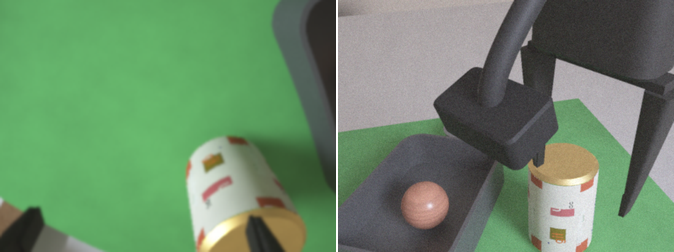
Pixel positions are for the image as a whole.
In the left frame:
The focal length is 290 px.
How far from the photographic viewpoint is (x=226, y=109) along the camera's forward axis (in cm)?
24.9

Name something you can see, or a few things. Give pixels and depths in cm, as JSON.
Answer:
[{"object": "can", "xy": [228, 204], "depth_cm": 17.3}]

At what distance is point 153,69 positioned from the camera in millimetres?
234

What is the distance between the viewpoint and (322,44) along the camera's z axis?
224 mm

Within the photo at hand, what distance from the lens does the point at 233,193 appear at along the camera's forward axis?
18.0cm

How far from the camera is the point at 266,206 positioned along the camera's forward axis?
161mm

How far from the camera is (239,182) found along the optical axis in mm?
188

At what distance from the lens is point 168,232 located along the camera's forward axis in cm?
30.1

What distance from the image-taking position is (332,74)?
23.5cm
